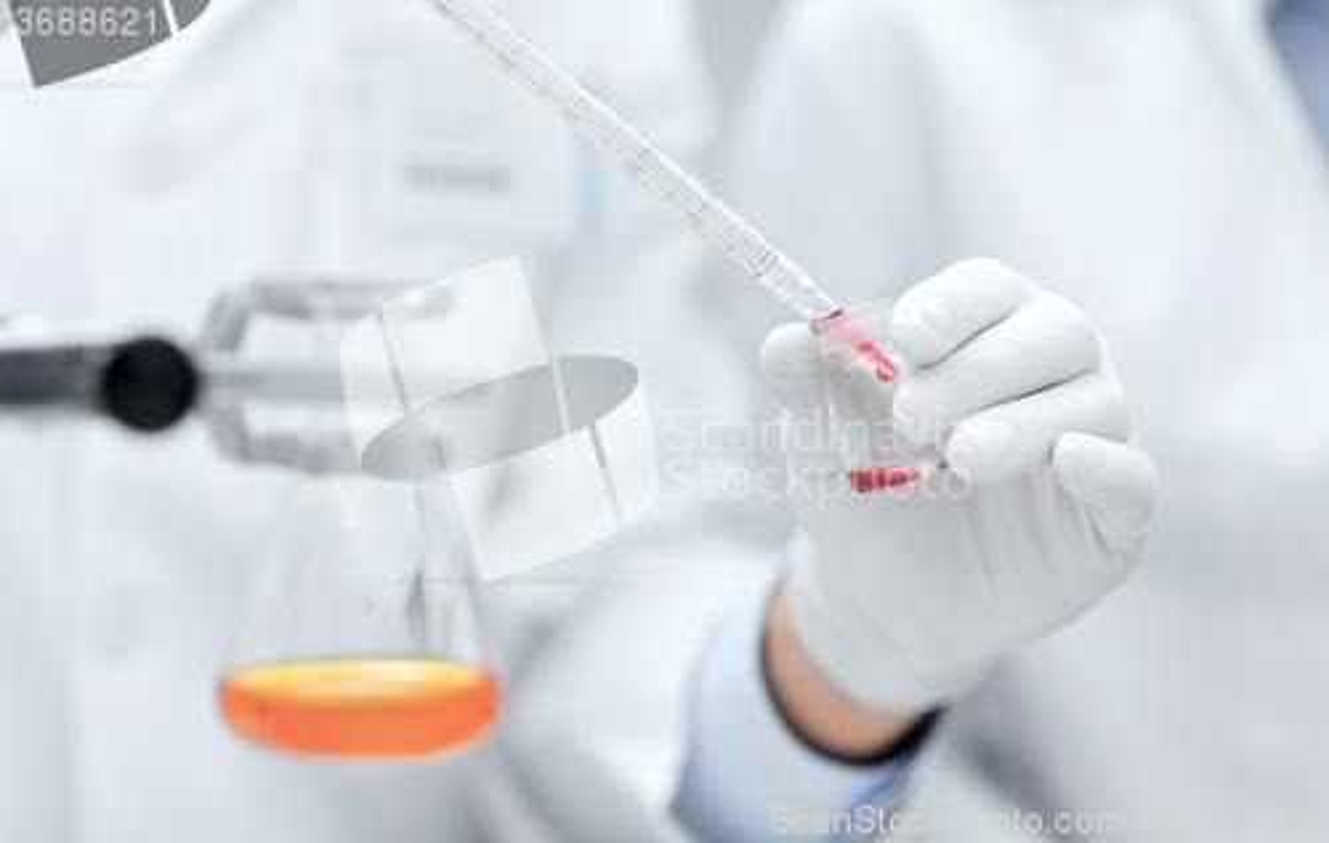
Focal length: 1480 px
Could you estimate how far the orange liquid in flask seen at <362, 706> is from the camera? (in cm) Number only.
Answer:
39
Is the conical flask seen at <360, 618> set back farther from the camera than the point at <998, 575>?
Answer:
nope
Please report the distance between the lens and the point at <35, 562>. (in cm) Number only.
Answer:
53
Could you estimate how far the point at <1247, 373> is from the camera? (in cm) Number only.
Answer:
59
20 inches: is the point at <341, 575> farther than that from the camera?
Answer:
nope
